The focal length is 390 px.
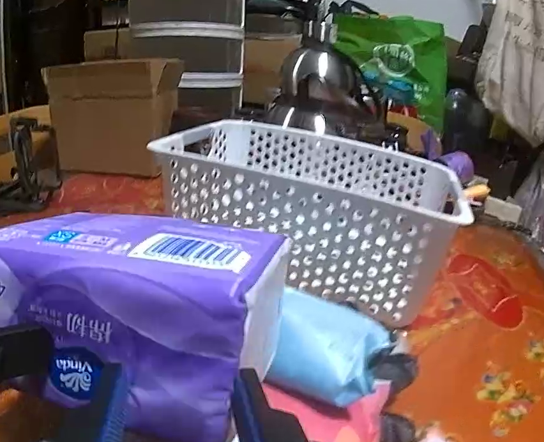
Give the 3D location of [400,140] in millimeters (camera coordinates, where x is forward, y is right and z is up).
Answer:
(804, 282, 176)

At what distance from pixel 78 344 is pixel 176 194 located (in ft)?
0.871

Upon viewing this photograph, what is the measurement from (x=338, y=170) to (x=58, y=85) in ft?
1.537

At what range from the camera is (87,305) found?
10.8cm

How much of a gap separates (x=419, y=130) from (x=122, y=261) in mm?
1123

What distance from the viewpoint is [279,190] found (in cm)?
31.6

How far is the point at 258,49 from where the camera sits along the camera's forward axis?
1059 mm

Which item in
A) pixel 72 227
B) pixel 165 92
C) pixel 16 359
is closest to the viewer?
pixel 16 359

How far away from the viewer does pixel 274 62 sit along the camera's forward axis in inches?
42.14

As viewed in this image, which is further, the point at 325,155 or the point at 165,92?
the point at 165,92

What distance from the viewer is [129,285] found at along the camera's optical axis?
0.349ft

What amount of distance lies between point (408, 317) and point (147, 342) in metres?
0.283

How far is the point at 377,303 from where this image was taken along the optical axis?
332mm

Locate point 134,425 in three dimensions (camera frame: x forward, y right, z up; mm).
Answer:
(106, -41, -64)

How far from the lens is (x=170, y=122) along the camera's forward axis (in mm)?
646

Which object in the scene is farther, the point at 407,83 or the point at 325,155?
the point at 407,83

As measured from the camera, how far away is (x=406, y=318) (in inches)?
13.09

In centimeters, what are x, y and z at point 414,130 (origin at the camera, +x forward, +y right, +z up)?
(108.7, 42.9, 27.0)

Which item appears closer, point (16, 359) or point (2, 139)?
point (16, 359)

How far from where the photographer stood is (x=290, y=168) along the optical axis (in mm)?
522

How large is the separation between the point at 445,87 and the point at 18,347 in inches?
51.08

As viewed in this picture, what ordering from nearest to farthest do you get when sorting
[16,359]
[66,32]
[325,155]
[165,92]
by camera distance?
[16,359]
[325,155]
[165,92]
[66,32]

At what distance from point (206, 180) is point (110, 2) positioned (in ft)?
3.733
